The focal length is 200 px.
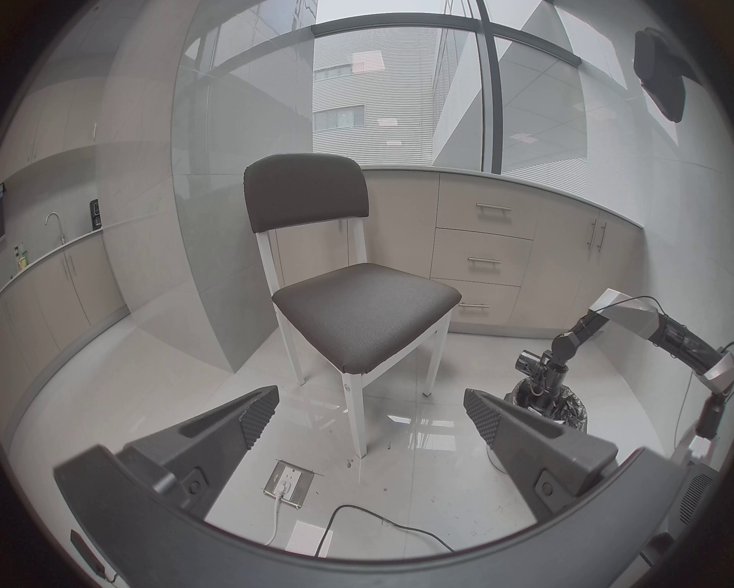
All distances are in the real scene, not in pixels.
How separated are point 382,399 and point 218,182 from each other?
101.3cm

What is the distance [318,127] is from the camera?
3.677ft

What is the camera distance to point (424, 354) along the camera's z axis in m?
0.898

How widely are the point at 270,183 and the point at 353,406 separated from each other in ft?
1.747

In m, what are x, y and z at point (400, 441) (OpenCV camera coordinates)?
(0.106, 0.473, 0.533)

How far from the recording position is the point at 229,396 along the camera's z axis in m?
0.642

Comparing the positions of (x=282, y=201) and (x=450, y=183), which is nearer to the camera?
(x=282, y=201)

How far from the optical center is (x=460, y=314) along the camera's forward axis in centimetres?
91.5

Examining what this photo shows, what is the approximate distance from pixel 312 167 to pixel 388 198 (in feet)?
1.192

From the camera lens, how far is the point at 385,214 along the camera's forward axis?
2.577 ft

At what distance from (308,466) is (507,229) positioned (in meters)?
1.112

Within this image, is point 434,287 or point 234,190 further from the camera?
point 234,190

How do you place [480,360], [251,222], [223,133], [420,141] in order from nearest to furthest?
[251,222] < [223,133] < [480,360] < [420,141]

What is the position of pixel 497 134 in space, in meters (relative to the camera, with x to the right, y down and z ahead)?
(0.767, -0.922, 0.825)

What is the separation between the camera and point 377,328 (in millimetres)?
346

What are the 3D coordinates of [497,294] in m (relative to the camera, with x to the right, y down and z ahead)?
(0.615, 0.008, 0.829)

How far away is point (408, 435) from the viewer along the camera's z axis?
21.64 inches

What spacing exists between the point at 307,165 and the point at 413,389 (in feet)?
2.765

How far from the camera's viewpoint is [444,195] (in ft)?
2.300

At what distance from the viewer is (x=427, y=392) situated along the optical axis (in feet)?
2.214

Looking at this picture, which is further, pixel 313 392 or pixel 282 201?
pixel 313 392

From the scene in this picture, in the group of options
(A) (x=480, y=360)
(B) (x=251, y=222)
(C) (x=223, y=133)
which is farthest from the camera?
(A) (x=480, y=360)

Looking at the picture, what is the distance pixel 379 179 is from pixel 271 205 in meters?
0.470
